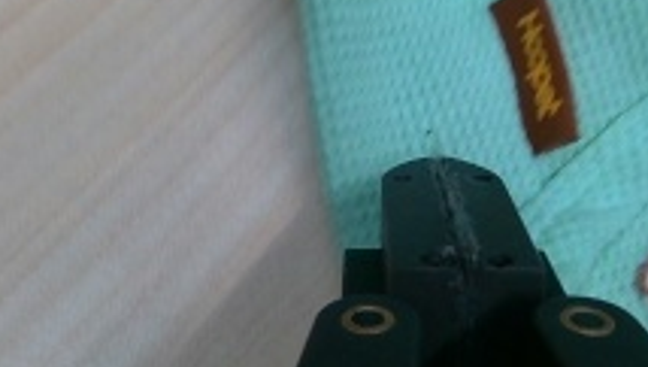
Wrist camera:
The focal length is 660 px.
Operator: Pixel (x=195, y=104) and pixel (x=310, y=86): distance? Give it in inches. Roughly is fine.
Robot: 1 inch
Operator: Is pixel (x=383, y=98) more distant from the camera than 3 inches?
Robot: yes
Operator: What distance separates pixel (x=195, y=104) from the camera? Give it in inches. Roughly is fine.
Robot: 5 inches
